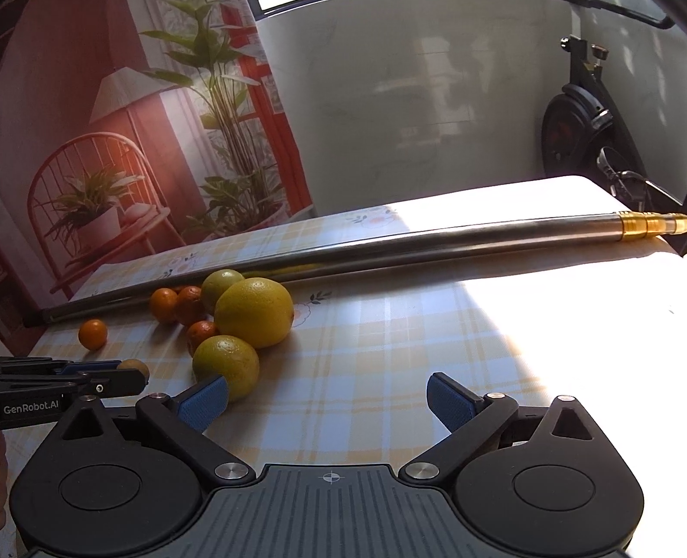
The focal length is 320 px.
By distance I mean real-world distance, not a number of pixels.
Prompt: What's the distance between point x=299, y=394 and point x=297, y=343?
Response: 4.9 centimetres

Prompt: Compute the depth of point x=297, y=343 in camera coordinates.
Response: 24.9 centimetres

Prompt: Let me know the depth of point x=204, y=168.
Response: 91.9 centimetres

Prompt: Okay, point x=299, y=394 versus point x=317, y=308: which one's closer to the camera?
Response: point x=299, y=394

Prompt: What's the depth to point x=155, y=327?
Response: 31.2 centimetres

Prompt: Estimate how far point x=368, y=98 lies from point x=139, y=214 in the physical scene.
Response: 92.8 centimetres

Prompt: Okay, point x=368, y=98 versus point x=139, y=214: which one's closer to the camera?
Response: point x=139, y=214

Prompt: how far is point x=204, y=168 from point x=317, y=308 in real life
Response: 85.3 centimetres

